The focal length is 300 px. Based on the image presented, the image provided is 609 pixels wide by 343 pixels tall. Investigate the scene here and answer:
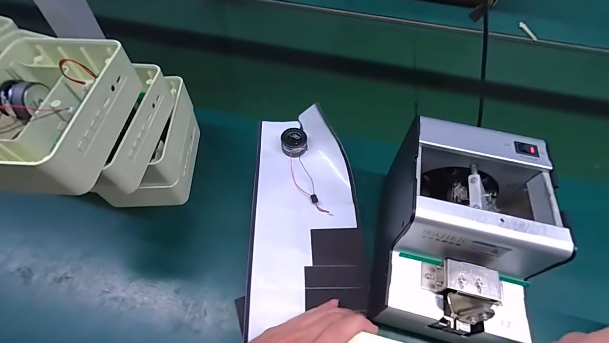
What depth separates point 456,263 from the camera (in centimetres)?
26.4

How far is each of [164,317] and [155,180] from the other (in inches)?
5.87

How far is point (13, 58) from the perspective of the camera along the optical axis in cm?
27.2

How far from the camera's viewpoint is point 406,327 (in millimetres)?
294

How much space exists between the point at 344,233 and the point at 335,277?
59mm

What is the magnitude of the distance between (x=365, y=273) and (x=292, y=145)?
0.678 ft

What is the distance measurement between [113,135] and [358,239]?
0.288 metres

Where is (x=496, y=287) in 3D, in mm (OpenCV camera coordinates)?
(163, 98, 252)

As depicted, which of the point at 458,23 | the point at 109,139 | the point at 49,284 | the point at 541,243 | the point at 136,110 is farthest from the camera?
the point at 458,23

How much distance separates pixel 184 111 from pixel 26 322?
0.957 feet

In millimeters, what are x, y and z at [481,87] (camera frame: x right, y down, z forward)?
(325, -154, 546)

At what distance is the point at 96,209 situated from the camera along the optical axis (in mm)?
367

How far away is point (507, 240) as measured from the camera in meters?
0.239

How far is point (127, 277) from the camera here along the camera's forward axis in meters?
0.343

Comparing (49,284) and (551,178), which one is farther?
(49,284)

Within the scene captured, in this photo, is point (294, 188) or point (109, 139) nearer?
point (109, 139)

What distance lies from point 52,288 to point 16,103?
20.8 centimetres

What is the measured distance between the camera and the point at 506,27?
68.8 centimetres

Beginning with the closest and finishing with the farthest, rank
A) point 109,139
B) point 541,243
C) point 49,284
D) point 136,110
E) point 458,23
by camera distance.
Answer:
point 541,243 → point 109,139 → point 136,110 → point 49,284 → point 458,23

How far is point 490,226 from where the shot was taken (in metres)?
0.238

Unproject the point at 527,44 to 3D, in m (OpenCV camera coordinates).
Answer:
(0.502, -0.286, 0.668)

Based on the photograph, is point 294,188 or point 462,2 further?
point 462,2

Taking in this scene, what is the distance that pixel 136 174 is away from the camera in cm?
30.0
